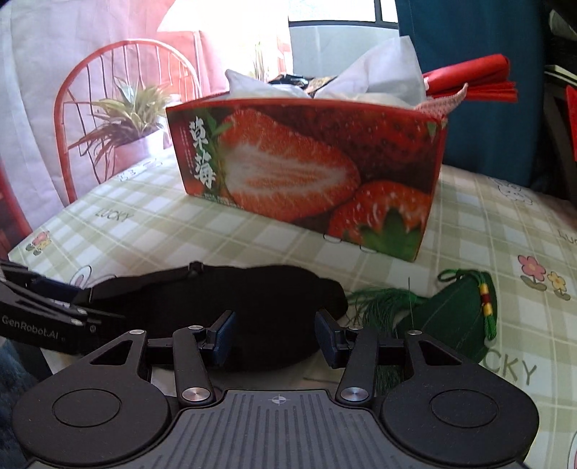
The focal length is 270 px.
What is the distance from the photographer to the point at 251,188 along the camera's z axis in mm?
280

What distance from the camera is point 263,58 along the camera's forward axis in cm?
76.2

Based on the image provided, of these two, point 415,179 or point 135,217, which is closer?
point 415,179

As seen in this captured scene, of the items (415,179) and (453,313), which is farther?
(415,179)

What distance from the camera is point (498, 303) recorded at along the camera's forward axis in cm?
16.6

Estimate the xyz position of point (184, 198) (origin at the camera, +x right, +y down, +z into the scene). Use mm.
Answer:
(-124, -74, 353)

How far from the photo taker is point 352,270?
0.724 ft

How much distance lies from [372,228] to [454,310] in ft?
0.363

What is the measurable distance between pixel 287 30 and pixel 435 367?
1.164 meters

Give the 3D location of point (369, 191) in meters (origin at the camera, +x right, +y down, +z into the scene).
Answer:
(0.075, -0.049, 0.203)

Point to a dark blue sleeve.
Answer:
(14,379)

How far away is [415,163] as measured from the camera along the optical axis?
0.166m

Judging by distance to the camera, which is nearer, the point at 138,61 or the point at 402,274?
the point at 402,274

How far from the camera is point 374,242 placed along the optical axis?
0.230 m

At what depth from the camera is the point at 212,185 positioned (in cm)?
31.4

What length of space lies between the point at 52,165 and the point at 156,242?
0.363 metres

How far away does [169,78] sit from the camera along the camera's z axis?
526 millimetres

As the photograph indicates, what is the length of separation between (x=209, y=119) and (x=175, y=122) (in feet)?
0.218
